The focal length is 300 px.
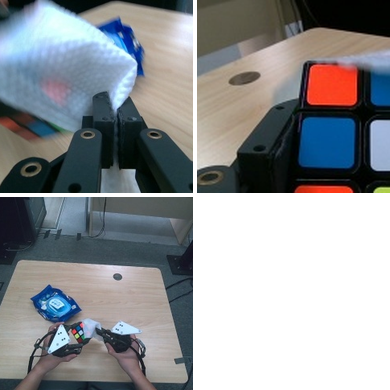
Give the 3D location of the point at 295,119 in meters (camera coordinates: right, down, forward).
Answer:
(0.001, 0.007, 0.093)

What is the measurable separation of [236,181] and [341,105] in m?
0.04

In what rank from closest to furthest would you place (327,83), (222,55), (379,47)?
1. (327,83)
2. (379,47)
3. (222,55)

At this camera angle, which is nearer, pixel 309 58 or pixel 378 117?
pixel 378 117

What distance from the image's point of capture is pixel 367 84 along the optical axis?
95mm

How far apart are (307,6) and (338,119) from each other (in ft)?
4.69

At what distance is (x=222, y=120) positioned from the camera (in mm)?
395

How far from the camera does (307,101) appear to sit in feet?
0.31

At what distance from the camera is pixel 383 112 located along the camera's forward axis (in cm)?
8.8

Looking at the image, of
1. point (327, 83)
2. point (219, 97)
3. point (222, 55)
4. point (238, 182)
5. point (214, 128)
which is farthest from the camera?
point (222, 55)

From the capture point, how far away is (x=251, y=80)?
0.49 meters

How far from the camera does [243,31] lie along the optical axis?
6.129ft

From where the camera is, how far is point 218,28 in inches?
69.55

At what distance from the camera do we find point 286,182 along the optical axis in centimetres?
8.1

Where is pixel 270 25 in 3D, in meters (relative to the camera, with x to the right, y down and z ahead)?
(-0.130, -0.443, 1.986)

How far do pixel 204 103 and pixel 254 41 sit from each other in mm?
1540

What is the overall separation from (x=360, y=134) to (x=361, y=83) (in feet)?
0.06

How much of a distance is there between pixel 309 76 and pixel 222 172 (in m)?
0.04

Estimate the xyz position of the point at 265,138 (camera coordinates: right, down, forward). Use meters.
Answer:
(-0.007, 0.011, 0.079)

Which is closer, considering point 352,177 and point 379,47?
point 352,177

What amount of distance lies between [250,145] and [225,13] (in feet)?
5.88

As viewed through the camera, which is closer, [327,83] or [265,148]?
[265,148]

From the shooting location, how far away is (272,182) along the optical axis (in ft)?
0.24
